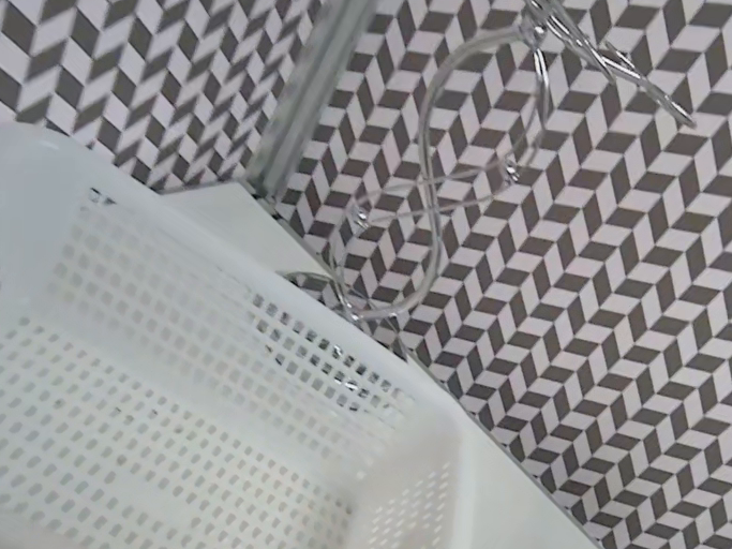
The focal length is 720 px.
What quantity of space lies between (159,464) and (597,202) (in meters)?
0.448

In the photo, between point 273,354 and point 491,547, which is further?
point 491,547

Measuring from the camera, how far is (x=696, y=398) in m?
0.666

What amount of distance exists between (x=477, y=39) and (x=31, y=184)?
0.400 metres

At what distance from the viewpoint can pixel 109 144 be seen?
0.650 m

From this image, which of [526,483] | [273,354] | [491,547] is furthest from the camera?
[526,483]

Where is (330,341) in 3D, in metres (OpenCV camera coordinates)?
(-0.020, 0.048, 0.512)

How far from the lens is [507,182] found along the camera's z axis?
72.3cm

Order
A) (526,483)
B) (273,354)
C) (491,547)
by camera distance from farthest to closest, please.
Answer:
1. (526,483)
2. (491,547)
3. (273,354)

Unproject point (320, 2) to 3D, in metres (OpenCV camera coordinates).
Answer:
(-0.032, -0.226, 0.746)

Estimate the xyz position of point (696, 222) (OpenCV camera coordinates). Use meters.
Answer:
(0.304, -0.042, 0.647)

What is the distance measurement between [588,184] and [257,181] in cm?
35.5

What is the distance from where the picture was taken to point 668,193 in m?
0.655

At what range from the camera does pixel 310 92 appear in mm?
791

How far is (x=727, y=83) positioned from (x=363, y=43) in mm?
341

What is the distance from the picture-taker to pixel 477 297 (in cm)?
75.9

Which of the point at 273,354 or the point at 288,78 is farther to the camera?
the point at 288,78

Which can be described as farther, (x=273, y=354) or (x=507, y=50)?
(x=507, y=50)

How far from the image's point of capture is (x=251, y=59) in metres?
0.722

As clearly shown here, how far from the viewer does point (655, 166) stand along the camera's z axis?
657 millimetres

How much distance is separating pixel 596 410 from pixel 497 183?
236 millimetres

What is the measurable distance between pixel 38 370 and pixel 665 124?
53.6cm

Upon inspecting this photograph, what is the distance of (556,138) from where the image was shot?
69.7cm
